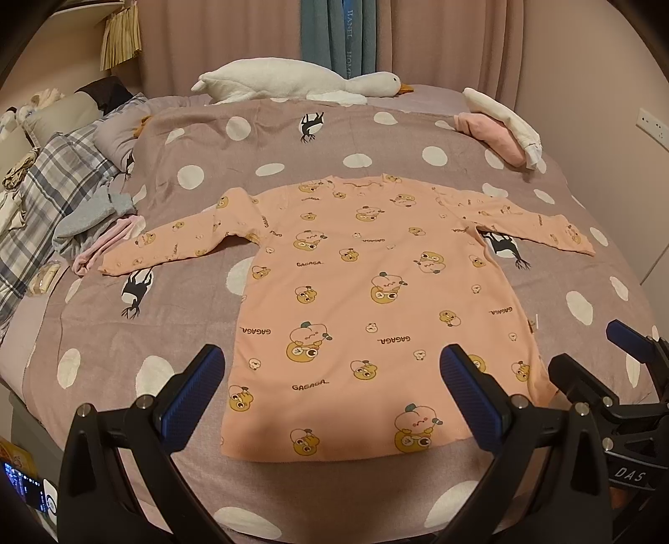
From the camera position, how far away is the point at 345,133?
562 millimetres

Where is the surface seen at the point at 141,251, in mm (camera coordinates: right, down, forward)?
(-333, -37, 349)

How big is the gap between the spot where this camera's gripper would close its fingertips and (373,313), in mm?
145

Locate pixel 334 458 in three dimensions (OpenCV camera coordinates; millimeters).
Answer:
(-1, 149, 168)

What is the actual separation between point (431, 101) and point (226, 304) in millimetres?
1043

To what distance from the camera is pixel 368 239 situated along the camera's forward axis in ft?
1.161

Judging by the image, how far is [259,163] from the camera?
0.534 metres

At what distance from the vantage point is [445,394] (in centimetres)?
20.4

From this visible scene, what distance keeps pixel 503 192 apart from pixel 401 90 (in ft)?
2.455

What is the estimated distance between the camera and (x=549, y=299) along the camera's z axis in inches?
10.83

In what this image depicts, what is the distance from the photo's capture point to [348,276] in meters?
0.305

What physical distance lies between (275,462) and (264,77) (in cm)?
84.3

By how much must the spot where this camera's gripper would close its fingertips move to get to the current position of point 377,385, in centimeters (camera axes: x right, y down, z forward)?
(3.8, 6.6, 8.3)

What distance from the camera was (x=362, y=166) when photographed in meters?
0.520

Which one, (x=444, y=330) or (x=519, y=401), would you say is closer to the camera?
(x=519, y=401)

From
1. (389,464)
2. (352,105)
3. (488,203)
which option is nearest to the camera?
(389,464)

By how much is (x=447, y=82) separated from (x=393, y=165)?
3.391ft

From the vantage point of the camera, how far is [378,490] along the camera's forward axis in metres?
0.149

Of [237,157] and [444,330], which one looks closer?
[444,330]

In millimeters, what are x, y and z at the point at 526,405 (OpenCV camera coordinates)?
(62, 43, 58)

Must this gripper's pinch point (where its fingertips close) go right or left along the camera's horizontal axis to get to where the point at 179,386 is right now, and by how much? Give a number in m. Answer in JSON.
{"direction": "left", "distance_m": 0.055}

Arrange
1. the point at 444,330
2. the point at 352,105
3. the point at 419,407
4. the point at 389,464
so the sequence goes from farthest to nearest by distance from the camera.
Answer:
the point at 352,105 → the point at 444,330 → the point at 419,407 → the point at 389,464

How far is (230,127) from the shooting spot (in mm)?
526

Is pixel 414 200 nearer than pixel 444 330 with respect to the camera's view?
No

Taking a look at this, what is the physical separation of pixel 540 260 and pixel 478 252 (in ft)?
0.441

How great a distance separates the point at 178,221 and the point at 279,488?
1.458 feet

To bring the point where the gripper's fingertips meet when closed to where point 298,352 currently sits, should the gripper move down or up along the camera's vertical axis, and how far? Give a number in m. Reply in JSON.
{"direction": "down", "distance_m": 0.042}
